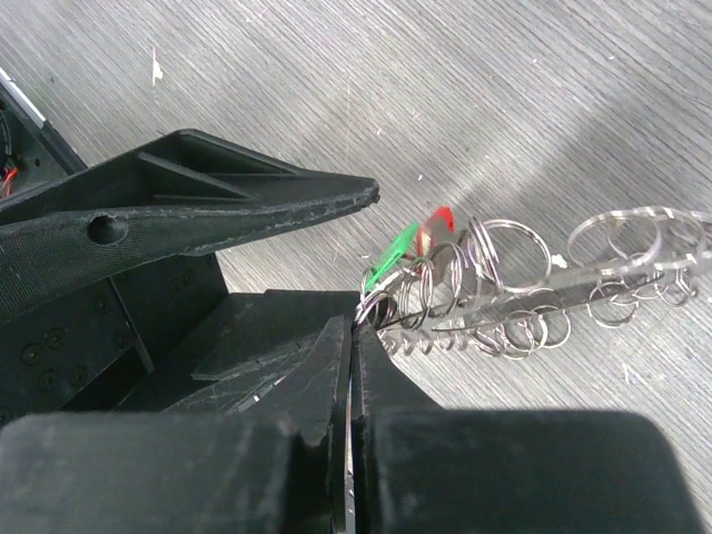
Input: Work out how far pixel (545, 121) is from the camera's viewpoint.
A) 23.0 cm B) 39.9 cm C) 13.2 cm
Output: A
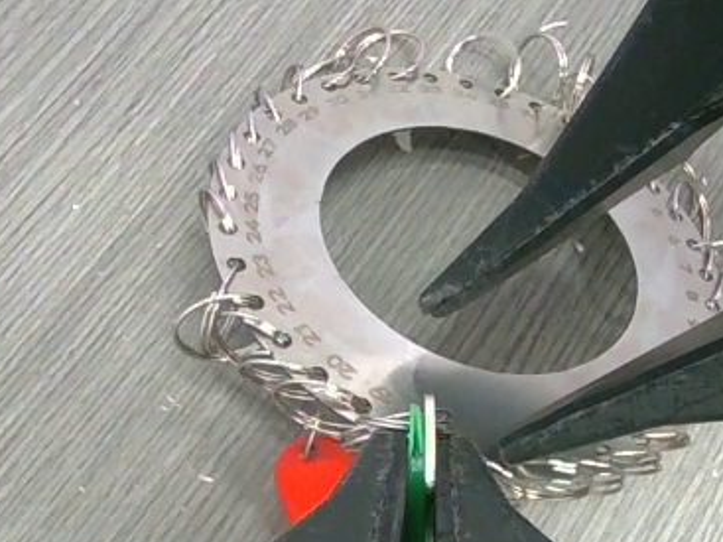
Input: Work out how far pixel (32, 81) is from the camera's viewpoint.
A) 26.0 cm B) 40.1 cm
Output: A
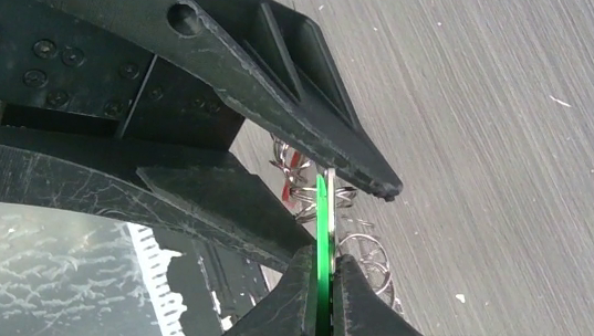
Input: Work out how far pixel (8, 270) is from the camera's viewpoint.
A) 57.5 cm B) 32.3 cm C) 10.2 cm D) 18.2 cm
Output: A
